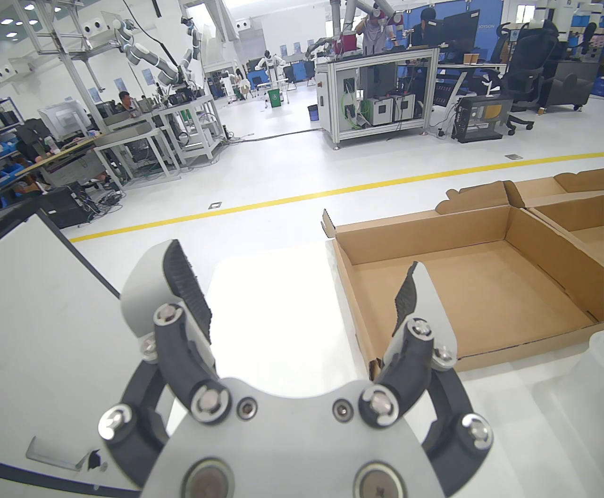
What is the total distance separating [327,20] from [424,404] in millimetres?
7646

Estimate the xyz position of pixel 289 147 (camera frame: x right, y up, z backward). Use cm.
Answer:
(-6.7, 153.1, -326.2)

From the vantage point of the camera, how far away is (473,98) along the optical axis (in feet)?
7.322

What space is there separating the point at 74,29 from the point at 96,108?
1.156 meters

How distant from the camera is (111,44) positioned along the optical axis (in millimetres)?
2786

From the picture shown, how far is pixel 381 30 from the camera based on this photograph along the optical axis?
7.546ft

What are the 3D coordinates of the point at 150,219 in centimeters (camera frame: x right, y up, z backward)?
(-149.4, 34.4, -230.1)

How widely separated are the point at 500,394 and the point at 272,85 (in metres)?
8.035

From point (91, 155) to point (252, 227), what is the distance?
2950mm

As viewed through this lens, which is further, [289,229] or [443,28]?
[443,28]

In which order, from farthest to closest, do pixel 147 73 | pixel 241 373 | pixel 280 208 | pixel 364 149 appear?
pixel 147 73
pixel 364 149
pixel 280 208
pixel 241 373

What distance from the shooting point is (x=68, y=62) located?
8.397ft

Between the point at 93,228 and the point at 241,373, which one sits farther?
the point at 93,228

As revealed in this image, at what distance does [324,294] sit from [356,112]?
304.4cm

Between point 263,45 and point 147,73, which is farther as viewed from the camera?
point 263,45

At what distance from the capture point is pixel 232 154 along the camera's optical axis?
3490 millimetres

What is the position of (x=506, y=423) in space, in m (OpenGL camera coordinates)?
(0.215, -0.174, -0.206)

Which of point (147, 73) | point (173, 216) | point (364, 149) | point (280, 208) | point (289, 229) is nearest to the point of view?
point (289, 229)

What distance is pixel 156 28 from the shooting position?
461.2 centimetres

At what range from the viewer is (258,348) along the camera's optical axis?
319 millimetres

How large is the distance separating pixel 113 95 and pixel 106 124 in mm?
2999

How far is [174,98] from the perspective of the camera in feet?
9.726

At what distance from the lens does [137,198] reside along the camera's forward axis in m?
2.843
